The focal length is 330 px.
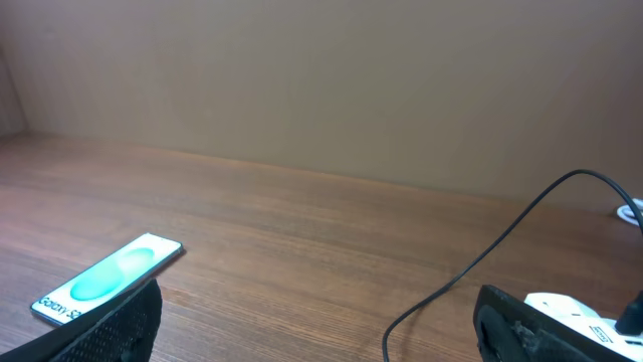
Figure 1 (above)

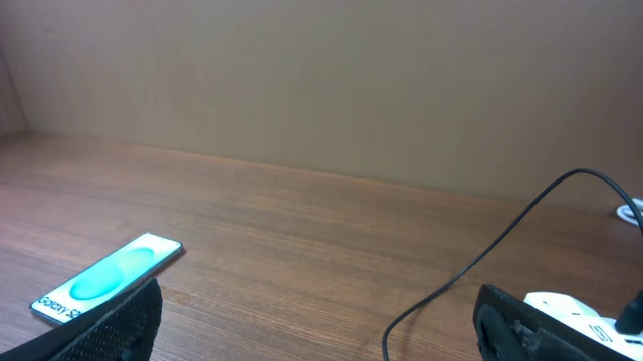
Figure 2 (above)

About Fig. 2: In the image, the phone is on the left.
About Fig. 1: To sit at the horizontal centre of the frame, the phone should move right.
